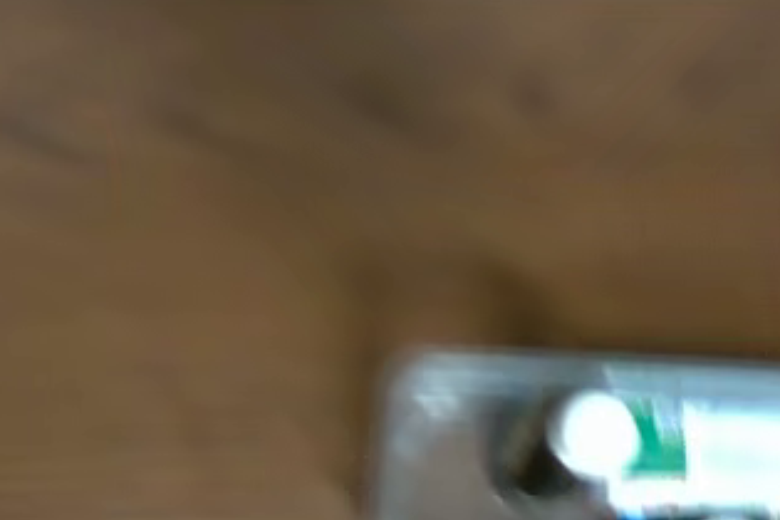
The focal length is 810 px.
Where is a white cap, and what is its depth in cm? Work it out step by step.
Location: (598, 442)
Opposite edges: (563, 404), (626, 467)
Size in the image = √((626 − 563)² + (467 − 404)²) = 89 px
Physical size ≈ 3.4 cm
Depth = focal length × physical size / size in the image = 810 × 3.4 / 89 = 30.9 cm
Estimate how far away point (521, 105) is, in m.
0.47
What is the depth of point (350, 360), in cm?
42.5
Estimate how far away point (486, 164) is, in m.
0.46
